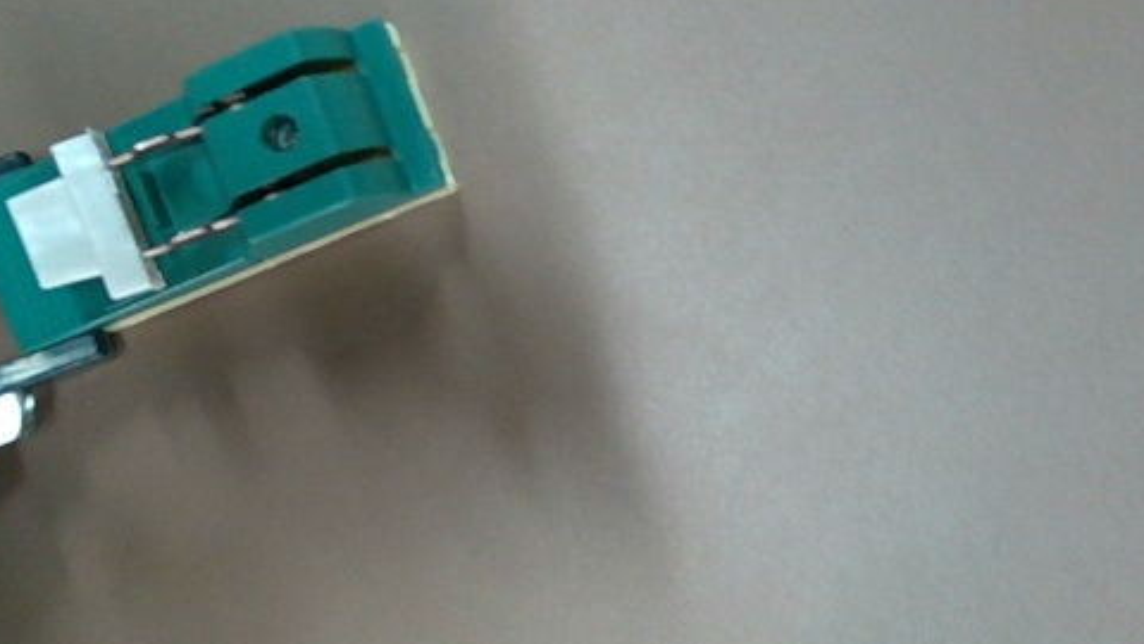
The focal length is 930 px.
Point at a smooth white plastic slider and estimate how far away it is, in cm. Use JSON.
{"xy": [75, 223], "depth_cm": 21.3}
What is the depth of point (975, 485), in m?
0.24
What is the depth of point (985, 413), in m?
0.24
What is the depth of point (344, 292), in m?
0.26
